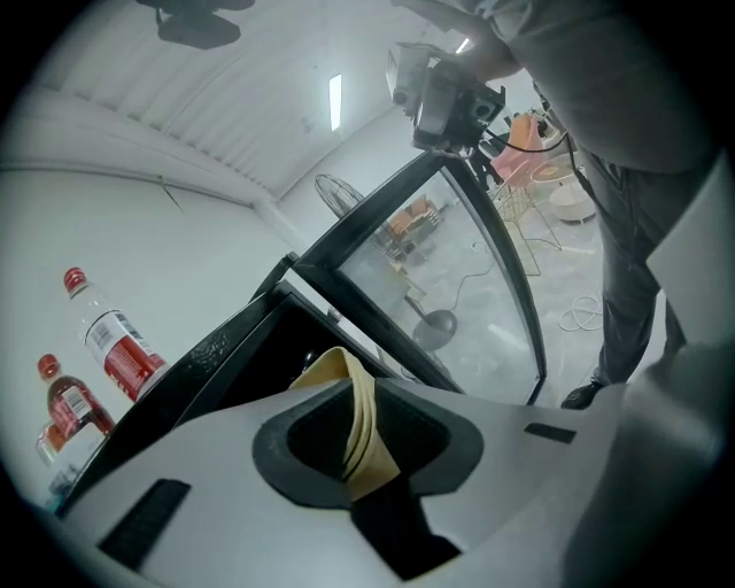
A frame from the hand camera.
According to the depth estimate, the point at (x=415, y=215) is ten inches from the camera.
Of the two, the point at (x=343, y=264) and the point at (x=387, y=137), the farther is the point at (x=387, y=137).
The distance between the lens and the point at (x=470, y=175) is ten inches.
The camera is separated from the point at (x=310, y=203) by one hundred twenty inches.
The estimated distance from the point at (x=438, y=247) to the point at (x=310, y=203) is one hundred thirty-six inches.
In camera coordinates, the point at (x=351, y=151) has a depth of one hundred thirteen inches.
